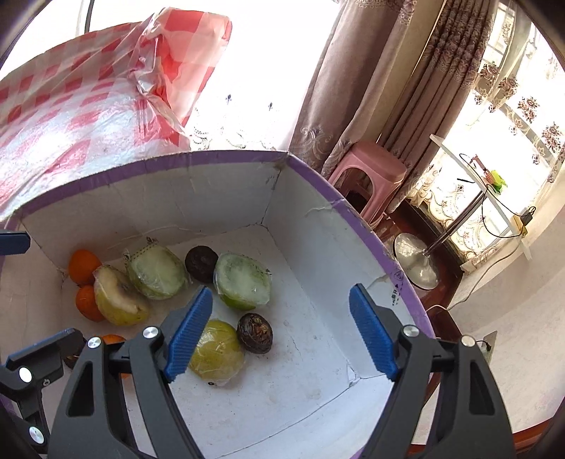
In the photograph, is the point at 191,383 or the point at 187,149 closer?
the point at 191,383

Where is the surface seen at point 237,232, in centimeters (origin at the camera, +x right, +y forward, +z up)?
(-5.6, 27.6, 0.0)

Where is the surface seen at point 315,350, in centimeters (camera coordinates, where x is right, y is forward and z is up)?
(3.6, 20.6, -12.6)

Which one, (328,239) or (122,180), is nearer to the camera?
(122,180)

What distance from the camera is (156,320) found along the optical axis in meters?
0.179

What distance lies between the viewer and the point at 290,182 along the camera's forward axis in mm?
226

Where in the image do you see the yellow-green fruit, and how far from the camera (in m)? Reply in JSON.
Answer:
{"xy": [214, 350], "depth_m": 0.160}

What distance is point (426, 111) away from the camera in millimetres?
886

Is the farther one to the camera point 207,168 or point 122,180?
point 207,168

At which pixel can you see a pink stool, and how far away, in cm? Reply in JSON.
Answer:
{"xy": [370, 172], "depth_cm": 88.5}

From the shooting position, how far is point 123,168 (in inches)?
5.65

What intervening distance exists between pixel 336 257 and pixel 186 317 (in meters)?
0.156

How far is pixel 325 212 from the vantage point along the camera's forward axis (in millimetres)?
206

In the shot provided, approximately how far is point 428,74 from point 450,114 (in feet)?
0.856

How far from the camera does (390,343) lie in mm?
67

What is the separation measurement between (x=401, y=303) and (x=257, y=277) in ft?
0.451

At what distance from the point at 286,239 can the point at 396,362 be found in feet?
0.690

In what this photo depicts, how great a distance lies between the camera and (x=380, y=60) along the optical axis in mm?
567

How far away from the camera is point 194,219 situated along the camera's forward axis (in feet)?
0.756
